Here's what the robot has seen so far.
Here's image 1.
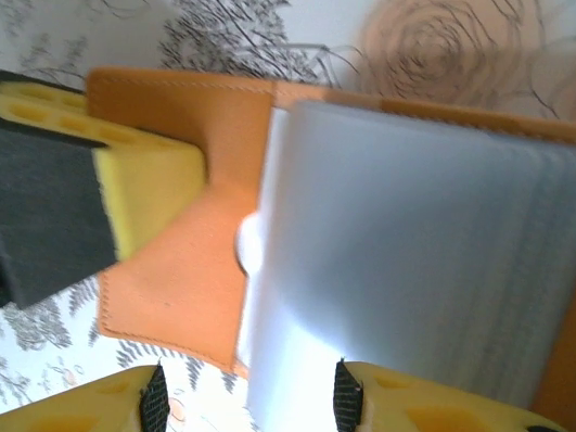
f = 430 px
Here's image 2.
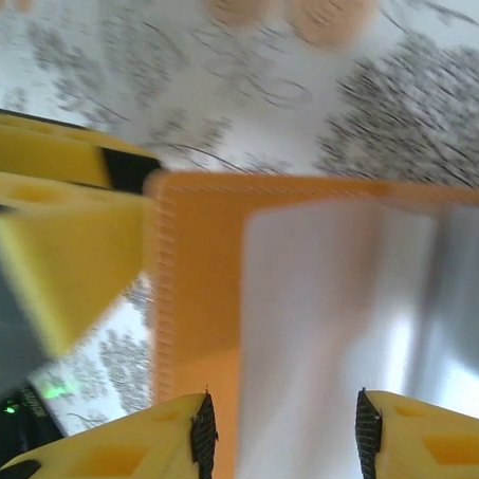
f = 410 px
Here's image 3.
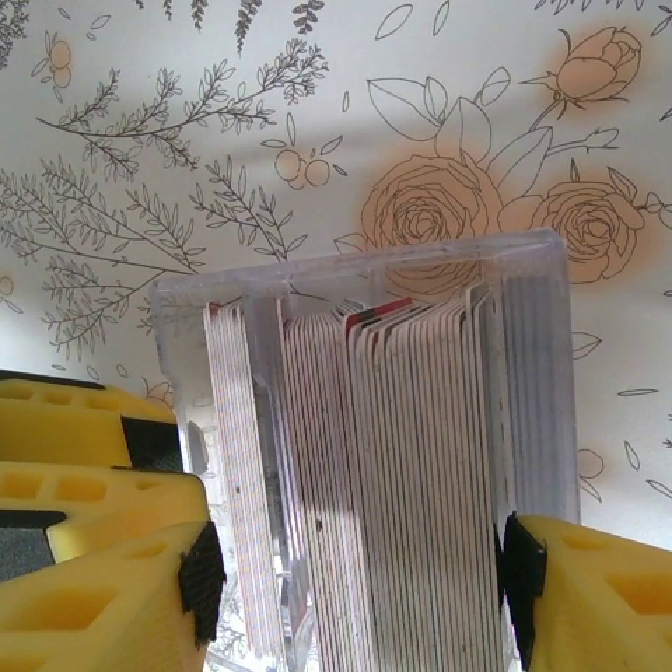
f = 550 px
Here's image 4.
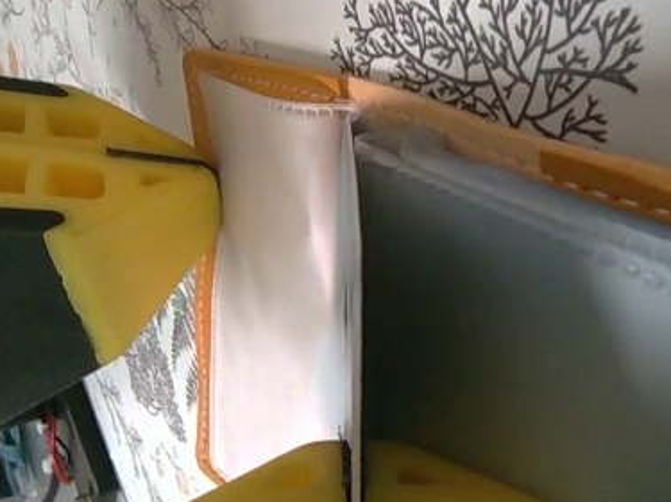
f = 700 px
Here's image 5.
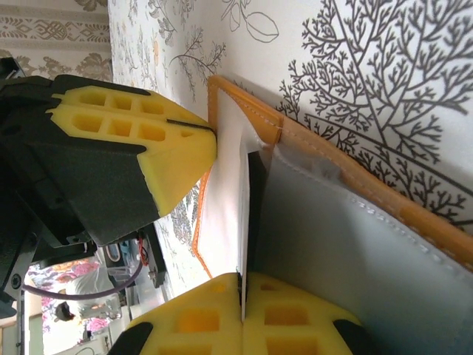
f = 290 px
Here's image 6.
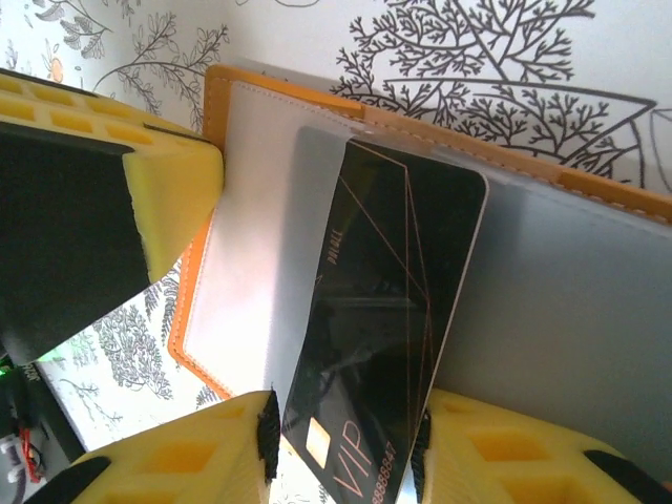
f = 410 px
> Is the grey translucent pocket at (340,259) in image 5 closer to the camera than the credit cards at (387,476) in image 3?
yes
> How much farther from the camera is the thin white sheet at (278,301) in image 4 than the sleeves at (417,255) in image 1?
4.5 cm
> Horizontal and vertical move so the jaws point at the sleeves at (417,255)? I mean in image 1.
3.6 cm right / 2.6 cm up
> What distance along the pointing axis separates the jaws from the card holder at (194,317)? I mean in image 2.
1.8 cm
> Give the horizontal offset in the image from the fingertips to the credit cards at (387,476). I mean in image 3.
0.5 cm right
